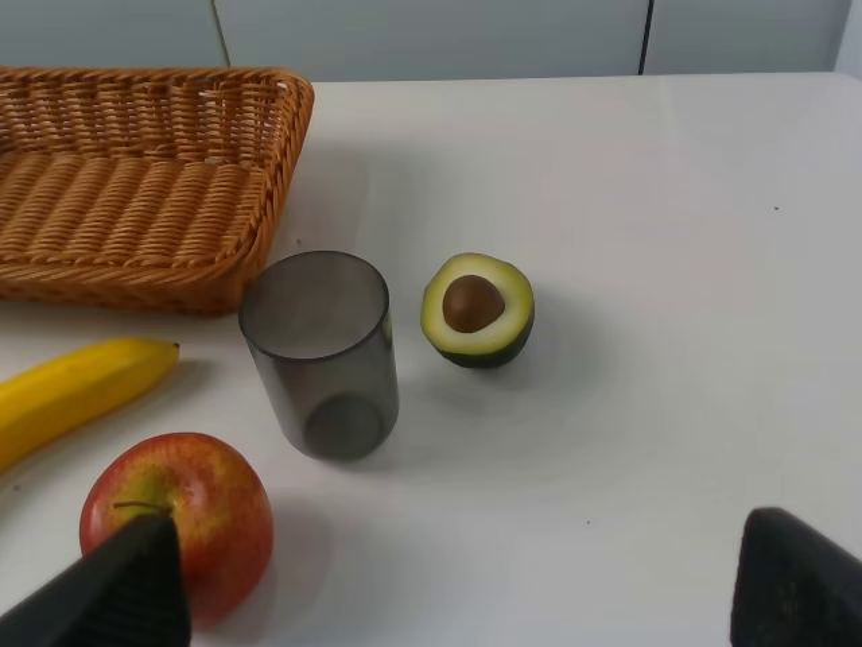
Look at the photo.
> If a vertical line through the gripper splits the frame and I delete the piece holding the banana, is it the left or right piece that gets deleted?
left
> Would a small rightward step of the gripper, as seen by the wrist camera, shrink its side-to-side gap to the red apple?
no
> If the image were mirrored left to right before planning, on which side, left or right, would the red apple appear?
right
